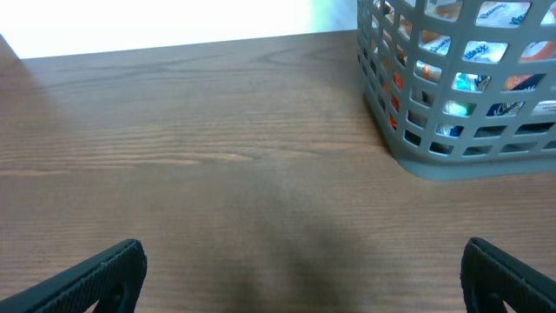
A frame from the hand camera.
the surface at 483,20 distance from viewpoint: 17.1 cm.
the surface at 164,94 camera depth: 44.7 cm.
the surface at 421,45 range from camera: 20.4 cm.
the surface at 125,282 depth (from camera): 8.7 cm.
